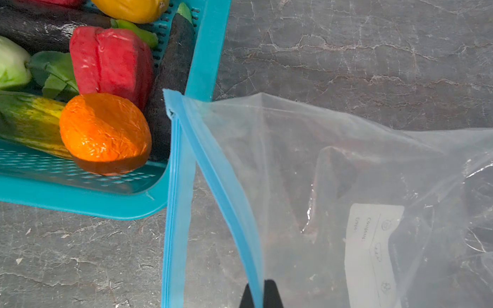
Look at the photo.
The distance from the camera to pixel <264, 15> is 28.4 centimeters.
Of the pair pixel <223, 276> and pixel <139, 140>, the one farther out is pixel <223, 276>.
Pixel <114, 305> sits 22.0 centimeters from the camera.
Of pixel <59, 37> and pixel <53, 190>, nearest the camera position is pixel <53, 190>.
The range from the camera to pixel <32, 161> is 18.9 centimeters.
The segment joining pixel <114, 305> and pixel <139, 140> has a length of 15.1 centimeters.
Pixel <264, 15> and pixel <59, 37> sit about 20.7 centimeters from each other.
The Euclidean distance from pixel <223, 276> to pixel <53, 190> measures 15.2 centimeters.
